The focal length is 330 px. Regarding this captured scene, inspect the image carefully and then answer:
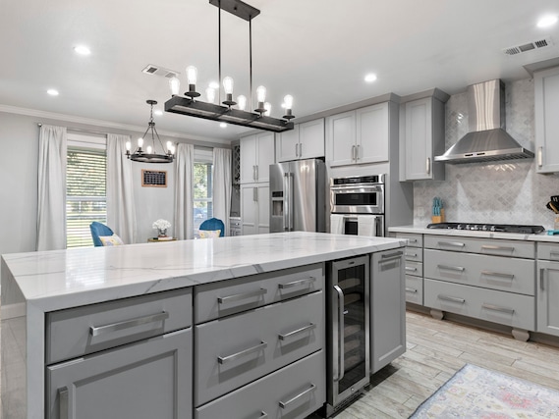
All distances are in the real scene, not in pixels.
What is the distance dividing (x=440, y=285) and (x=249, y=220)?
10.8 ft

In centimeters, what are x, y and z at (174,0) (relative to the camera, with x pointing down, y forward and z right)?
(-135, 212, -68)

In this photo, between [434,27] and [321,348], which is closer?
[321,348]

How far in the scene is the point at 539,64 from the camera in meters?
3.10

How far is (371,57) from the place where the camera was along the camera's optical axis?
303cm

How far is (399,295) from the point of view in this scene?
2318 millimetres

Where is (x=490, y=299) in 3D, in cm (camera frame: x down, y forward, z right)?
(84, 316, 196)

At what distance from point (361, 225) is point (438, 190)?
1.03 metres

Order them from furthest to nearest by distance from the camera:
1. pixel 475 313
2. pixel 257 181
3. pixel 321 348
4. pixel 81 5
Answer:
pixel 257 181 > pixel 475 313 > pixel 81 5 > pixel 321 348

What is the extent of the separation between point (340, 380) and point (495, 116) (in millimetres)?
3232

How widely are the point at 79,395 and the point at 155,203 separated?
196 inches

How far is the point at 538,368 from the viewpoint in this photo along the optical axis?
8.19ft

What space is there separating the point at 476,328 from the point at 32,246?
18.2 ft

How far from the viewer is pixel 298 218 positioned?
4748 millimetres

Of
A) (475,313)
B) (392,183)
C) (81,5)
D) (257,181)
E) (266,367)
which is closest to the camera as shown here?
(266,367)

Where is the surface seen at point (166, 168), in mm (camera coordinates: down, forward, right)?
(-727, 5776, -1998)

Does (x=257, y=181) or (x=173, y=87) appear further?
(x=257, y=181)

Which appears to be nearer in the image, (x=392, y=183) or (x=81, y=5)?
(x=81, y=5)

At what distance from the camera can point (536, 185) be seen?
348 cm

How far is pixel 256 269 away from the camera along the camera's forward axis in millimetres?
1422

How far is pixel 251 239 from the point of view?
2.42 meters

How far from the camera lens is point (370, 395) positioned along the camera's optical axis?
6.79 ft

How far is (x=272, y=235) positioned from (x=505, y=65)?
2.71 meters
